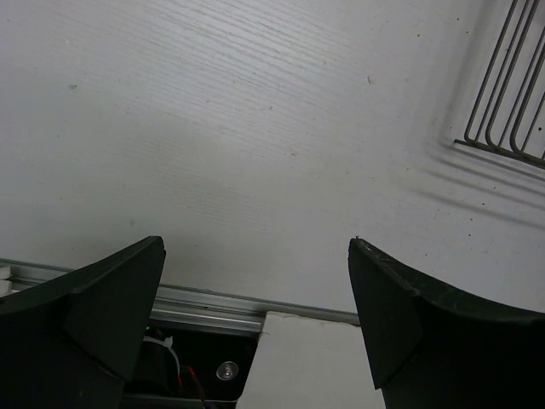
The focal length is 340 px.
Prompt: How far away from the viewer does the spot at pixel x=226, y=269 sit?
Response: 11 in

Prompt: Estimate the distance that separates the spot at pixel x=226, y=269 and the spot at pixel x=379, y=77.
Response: 8 in

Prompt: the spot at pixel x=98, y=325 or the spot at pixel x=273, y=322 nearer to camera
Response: the spot at pixel x=98, y=325

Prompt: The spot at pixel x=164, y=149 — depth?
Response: 10 in

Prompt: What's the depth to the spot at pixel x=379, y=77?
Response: 11 in

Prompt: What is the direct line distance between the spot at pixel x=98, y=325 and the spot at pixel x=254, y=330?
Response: 9 in

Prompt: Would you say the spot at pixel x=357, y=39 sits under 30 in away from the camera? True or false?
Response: true

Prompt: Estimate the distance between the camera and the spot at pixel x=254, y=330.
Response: 12 in

